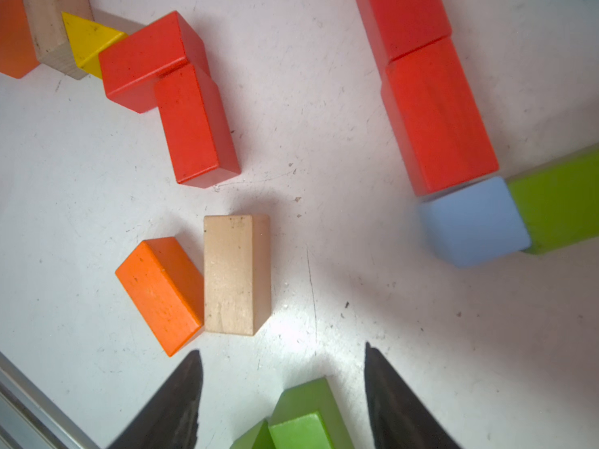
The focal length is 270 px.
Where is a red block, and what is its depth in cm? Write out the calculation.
Position in the image: (445, 146)
Endpoints: (411, 53), (458, 183)
Apparent size = √((458 − 411)² + (183 − 53)²) = 138 px
Actual size ≈ 5.9 cm
Distance from the camera = focal length × actual size / apparent size = 270 × 5.9 / 138 = 11.5 cm
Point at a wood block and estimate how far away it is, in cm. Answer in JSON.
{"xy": [238, 271], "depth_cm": 14.5}
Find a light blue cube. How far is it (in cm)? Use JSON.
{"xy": [472, 221], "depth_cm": 11.5}
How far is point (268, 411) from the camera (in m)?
0.170
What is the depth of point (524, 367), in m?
0.136
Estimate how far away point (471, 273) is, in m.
0.143
